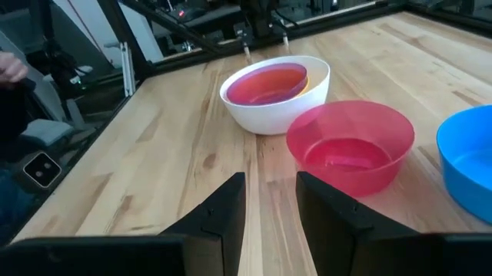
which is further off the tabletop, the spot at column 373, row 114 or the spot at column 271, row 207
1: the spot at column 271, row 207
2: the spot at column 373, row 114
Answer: 2
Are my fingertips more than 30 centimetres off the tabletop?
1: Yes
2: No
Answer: 2
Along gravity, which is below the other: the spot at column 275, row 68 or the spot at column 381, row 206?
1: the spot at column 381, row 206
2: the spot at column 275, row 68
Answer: 1
